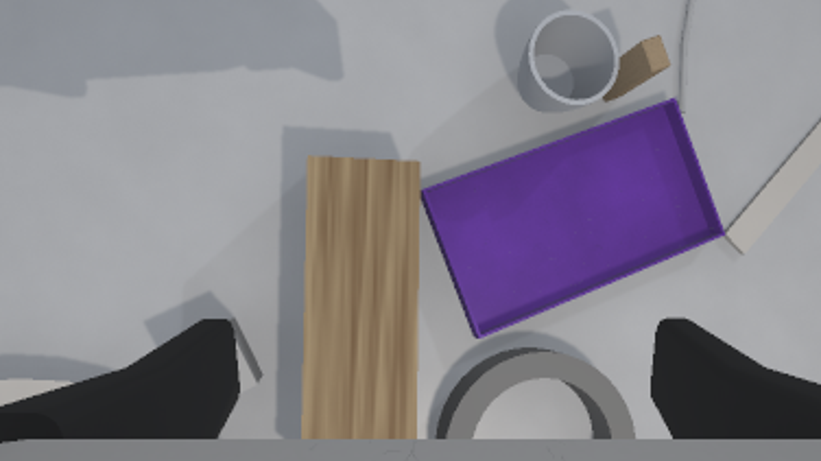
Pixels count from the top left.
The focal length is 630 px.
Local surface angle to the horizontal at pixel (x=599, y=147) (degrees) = 0
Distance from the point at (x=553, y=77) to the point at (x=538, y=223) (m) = 0.08
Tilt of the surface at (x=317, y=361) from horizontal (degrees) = 0
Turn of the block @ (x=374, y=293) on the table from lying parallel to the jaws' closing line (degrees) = 89
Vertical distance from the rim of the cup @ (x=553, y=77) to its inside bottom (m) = 0.04
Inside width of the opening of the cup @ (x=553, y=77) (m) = 0.04
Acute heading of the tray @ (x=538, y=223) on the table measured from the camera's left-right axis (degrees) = 21
